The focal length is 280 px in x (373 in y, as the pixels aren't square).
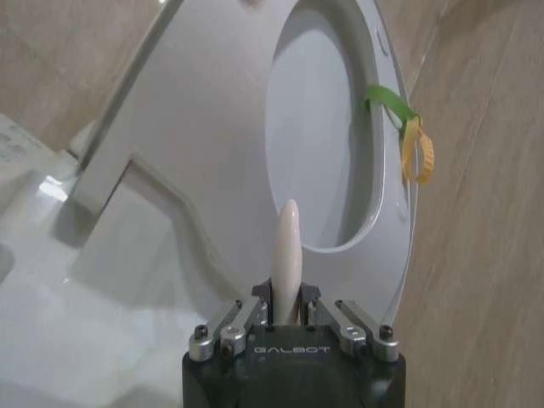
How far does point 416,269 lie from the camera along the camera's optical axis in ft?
2.342

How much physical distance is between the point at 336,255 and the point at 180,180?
7.70 inches

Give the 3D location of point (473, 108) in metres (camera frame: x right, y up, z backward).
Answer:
(0.574, 0.216, -0.780)

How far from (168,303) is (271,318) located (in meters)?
0.141

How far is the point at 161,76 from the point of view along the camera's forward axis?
0.229 metres

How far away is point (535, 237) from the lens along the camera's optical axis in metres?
0.557

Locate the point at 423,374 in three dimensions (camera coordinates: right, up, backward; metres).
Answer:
(0.333, -0.275, -0.603)

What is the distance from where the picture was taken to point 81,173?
8.86 inches

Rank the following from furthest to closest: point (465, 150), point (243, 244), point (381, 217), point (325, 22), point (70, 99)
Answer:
point (465, 150) > point (70, 99) > point (325, 22) > point (381, 217) > point (243, 244)

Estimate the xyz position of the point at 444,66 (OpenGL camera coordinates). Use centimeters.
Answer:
(58.1, 36.0, -92.0)

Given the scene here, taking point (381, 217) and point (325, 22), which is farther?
point (325, 22)

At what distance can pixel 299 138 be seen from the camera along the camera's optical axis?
38.8cm

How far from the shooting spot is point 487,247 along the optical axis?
2.007 feet

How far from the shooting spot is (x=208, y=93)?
0.245 meters

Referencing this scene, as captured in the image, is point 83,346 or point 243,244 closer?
point 83,346

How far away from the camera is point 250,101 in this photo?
0.262 metres

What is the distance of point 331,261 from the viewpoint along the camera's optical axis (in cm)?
33.9

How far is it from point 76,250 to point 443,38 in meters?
1.184

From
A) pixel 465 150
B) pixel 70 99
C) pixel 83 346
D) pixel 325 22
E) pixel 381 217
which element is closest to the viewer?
pixel 83 346

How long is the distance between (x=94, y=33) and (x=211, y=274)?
1.492 feet

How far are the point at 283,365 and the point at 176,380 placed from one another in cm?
18.2

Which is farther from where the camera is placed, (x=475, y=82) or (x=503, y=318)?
(x=475, y=82)

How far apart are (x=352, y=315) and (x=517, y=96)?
2.791ft
